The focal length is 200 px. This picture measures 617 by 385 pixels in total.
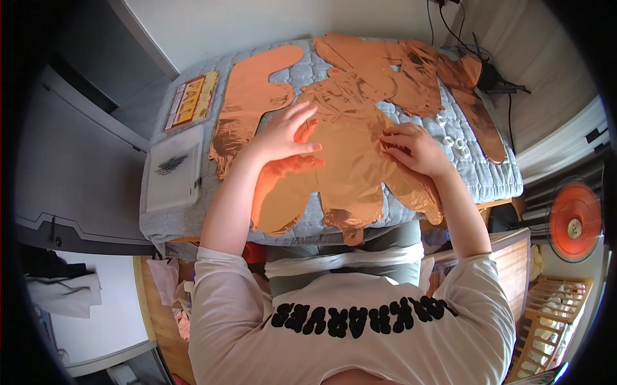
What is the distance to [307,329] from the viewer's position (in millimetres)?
252

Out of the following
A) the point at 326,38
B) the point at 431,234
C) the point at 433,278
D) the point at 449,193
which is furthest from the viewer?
the point at 431,234

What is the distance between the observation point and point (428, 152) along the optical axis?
0.330m

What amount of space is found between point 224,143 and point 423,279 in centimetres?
78.6

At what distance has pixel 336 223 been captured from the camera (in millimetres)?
384

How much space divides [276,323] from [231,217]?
0.670 ft

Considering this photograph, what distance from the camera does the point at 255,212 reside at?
0.406 m

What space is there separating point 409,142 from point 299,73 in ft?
1.123

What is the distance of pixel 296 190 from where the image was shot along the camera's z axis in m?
0.393

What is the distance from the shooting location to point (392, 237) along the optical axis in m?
0.551

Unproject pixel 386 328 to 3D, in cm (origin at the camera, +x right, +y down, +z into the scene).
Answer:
(10.0, 18.4, 22.5)

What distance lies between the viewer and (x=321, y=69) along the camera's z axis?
1.481 feet

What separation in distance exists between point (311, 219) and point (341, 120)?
227 mm

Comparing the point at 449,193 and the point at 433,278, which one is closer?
the point at 449,193

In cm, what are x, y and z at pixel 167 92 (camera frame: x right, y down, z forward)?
(-54.0, -39.3, 48.1)

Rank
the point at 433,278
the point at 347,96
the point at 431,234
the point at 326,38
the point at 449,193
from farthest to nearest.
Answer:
the point at 431,234
the point at 433,278
the point at 326,38
the point at 347,96
the point at 449,193

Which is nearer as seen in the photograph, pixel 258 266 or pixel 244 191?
pixel 244 191

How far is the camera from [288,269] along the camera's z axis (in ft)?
1.810

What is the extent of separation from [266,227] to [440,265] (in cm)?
67.9

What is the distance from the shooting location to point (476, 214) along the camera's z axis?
315mm

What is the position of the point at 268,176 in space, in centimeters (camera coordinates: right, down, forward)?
(-10.1, -5.1, 40.8)

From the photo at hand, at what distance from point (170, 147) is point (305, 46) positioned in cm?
49.5
